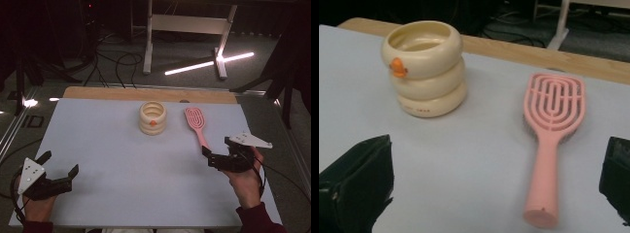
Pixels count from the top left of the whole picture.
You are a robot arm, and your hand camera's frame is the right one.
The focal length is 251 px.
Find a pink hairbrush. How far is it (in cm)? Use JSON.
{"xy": [549, 140], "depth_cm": 27.7}
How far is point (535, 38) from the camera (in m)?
1.716
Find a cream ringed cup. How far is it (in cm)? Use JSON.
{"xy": [425, 67], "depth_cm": 28.5}
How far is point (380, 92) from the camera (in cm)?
39.7
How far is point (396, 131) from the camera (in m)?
0.337
